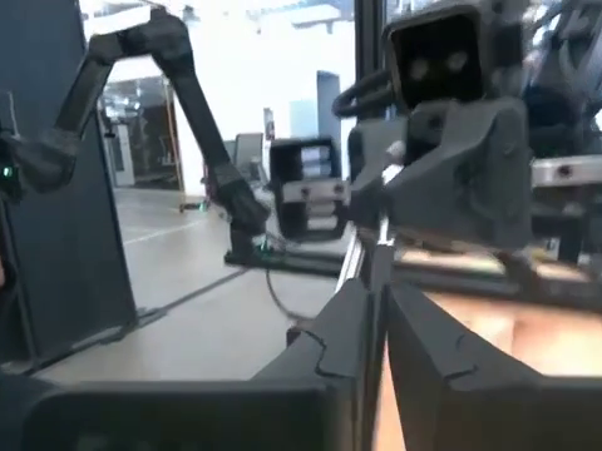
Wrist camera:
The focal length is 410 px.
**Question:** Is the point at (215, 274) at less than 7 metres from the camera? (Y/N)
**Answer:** Y

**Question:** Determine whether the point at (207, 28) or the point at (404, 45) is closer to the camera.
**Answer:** The point at (404, 45)

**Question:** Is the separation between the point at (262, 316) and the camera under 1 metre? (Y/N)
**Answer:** N

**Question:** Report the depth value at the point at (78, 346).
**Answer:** 2.13 metres

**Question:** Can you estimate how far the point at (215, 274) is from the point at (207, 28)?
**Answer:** 3.00 metres

